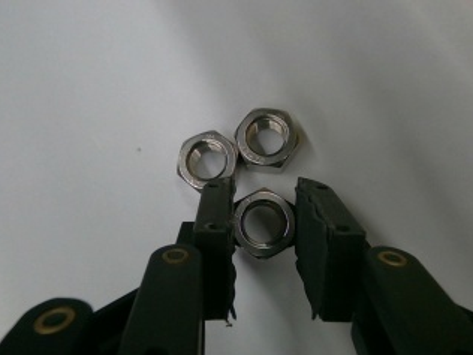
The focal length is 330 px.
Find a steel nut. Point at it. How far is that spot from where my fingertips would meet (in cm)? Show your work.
Where the fingertips would meet: at (257, 204), depth ~ 11.2 cm
Steel nut: at (264, 249), depth ~ 9.4 cm
Forward = object depth - fingertip depth = 9.4 - 11.2 = -1.8 cm
Right of the fingertips ~ 0.1 cm
Down from the fingertips ~ 1.2 cm
Distance = sqrt(forward**2 + right**2 + down**2) = sqrt((-1.8)**2 + 0.1**2 + 1.2**2) = 2.2 cm
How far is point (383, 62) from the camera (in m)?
0.124
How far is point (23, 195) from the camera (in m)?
0.135
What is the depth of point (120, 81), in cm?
13.9
